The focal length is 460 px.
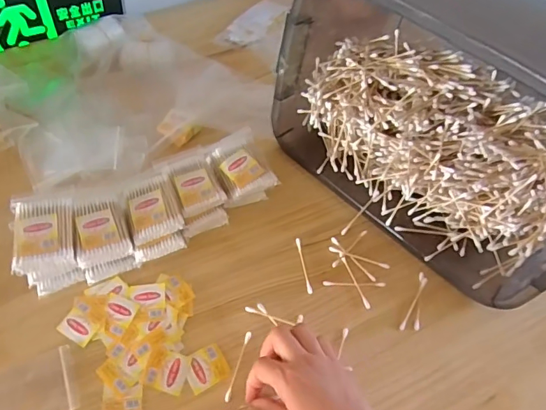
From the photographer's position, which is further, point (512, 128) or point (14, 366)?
point (512, 128)

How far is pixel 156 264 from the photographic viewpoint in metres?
0.536

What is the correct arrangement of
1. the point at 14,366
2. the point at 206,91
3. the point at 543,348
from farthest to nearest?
the point at 206,91 → the point at 543,348 → the point at 14,366

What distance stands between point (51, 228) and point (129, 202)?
0.090 m

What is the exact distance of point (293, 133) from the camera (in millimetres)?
636

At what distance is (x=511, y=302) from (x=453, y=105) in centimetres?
22.8

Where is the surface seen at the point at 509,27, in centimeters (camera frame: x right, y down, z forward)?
(27.6, -20.7, 56.3)

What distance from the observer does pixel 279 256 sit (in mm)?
550

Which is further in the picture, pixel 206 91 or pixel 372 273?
pixel 206 91

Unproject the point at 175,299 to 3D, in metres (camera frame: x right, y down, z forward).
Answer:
(-0.110, 0.105, 0.511)

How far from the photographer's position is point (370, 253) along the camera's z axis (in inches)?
22.01

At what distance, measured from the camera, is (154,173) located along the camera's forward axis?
0.547 m

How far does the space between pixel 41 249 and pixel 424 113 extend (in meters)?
0.445

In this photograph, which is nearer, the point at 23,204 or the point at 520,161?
the point at 23,204

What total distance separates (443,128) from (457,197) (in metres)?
0.082

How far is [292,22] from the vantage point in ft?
1.682

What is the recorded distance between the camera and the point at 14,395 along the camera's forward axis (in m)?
0.443

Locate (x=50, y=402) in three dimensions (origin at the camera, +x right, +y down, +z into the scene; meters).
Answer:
(-0.219, 0.195, 0.443)

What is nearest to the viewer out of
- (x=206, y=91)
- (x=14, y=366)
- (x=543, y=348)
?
(x=14, y=366)

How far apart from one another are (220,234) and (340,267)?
0.488 ft

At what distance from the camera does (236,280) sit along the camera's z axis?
0.532 m

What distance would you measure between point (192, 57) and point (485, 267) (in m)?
0.484

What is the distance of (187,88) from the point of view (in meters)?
0.661
